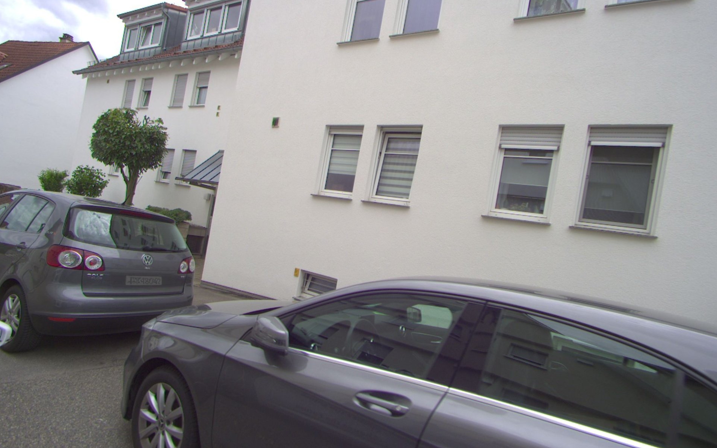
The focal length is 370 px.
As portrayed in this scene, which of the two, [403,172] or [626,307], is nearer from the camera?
[626,307]

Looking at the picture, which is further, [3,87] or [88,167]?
[3,87]

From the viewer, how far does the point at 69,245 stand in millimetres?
3502

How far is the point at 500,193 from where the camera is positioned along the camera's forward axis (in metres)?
5.35

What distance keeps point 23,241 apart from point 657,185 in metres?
6.99

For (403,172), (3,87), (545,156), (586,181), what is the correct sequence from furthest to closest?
(3,87)
(403,172)
(545,156)
(586,181)

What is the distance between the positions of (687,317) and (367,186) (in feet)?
14.7

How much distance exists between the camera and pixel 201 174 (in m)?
11.3

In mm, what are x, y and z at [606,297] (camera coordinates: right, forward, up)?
(3004, 4452, -862)

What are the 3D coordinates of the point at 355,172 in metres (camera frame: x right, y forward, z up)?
(-0.05, 6.78, 0.89)

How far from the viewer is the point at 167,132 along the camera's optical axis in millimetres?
14048

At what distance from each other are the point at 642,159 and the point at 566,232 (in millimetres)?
1230

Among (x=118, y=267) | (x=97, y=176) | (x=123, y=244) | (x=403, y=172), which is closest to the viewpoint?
(x=118, y=267)

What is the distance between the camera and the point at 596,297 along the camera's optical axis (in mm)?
4494

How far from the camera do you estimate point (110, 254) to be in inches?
145

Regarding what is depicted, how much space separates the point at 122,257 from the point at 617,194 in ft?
19.0

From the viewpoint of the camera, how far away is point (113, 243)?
13.3ft

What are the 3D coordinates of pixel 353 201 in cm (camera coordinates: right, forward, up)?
(-8, 645, 38)

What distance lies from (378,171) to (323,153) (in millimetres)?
1153

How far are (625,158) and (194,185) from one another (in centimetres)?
1086

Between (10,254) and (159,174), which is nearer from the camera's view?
(10,254)

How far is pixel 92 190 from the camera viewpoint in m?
14.4

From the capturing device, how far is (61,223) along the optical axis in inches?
145
